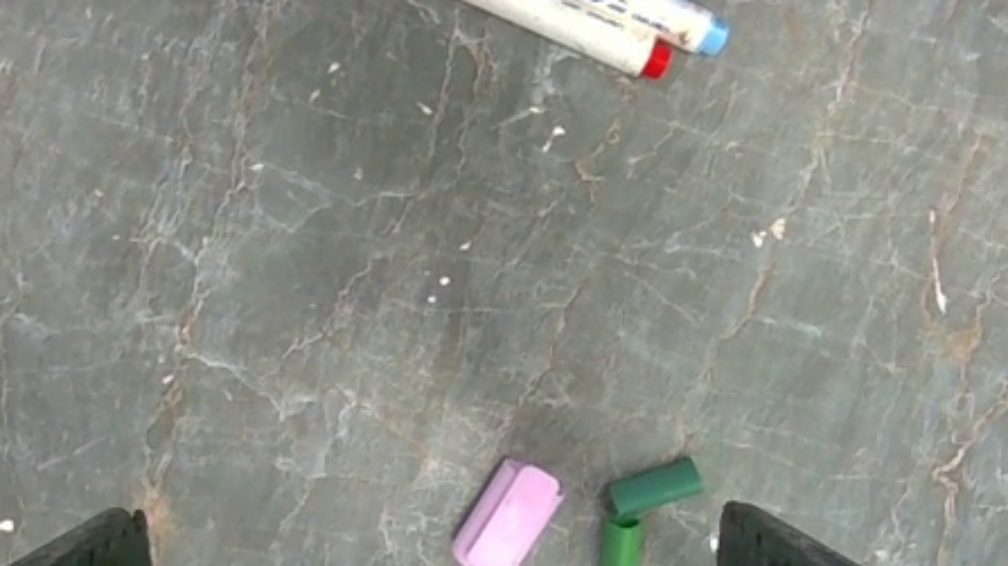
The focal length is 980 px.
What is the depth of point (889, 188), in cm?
31.3
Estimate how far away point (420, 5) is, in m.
0.31
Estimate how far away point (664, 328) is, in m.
0.33
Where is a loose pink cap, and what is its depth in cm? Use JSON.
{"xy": [510, 519], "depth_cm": 32.7}
